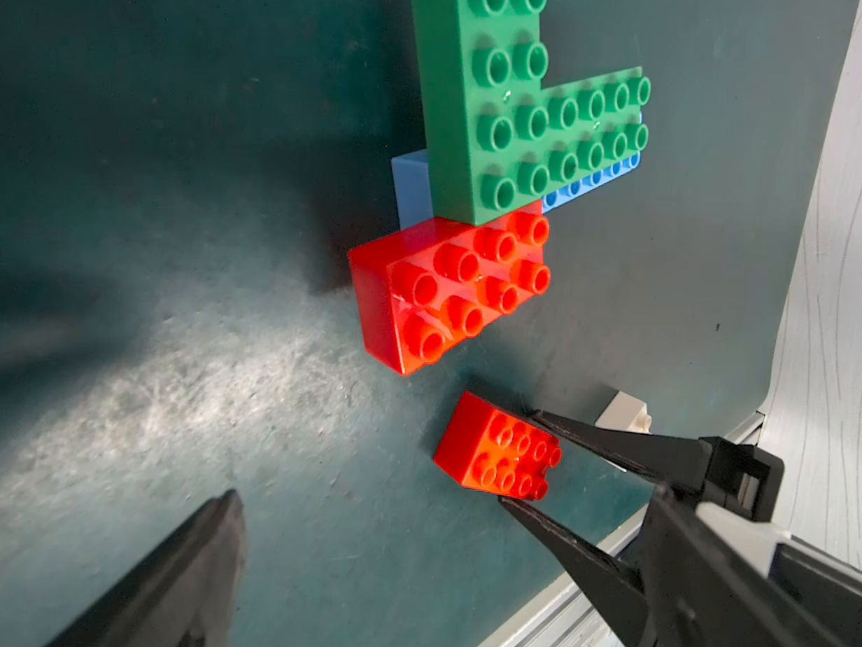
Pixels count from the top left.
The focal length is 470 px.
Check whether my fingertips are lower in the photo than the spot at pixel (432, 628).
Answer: no
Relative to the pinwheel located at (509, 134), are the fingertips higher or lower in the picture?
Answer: lower
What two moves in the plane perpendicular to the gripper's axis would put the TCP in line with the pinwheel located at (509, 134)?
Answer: right 0.7 inches / up 2.4 inches
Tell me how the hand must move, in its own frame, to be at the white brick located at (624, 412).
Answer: right 4.4 inches / down 4.8 inches / forward 6.5 inches
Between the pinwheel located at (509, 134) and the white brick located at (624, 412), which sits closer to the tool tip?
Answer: the pinwheel
